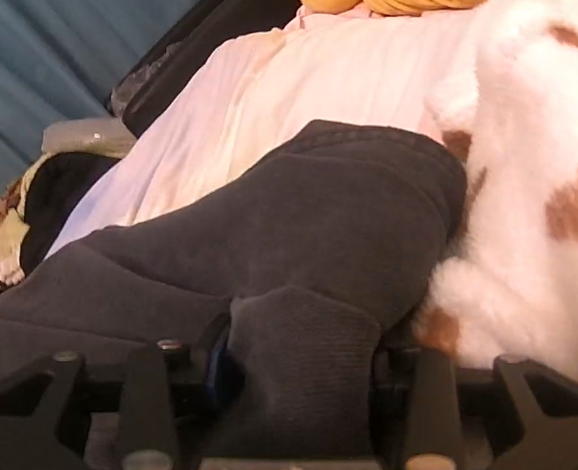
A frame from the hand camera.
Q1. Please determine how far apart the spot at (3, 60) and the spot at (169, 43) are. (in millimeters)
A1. Somewhere around 545 mm.

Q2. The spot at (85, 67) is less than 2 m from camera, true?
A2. Yes

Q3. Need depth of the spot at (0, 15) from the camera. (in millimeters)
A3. About 1178 mm.

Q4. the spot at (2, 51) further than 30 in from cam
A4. Yes

